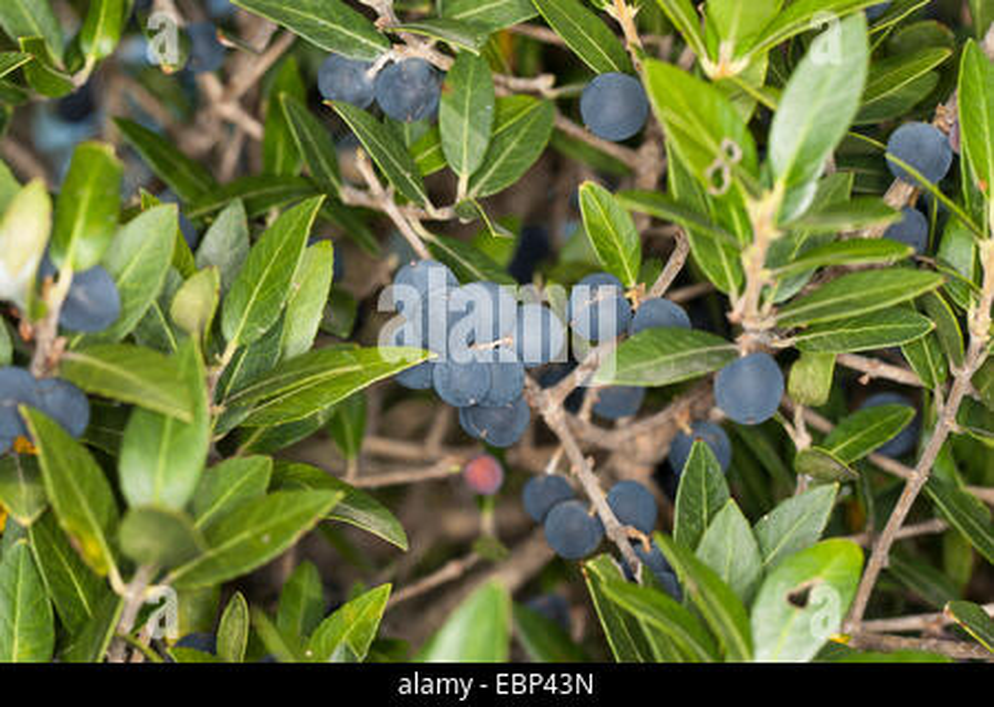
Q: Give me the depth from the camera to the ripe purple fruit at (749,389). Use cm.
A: 20.2 cm
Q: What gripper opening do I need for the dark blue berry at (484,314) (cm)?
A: 0.9 cm
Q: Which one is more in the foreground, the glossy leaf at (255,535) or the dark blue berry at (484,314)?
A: The glossy leaf
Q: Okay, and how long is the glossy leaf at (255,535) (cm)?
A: 2.1 cm
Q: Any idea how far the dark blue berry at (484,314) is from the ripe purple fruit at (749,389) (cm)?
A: 3.6 cm
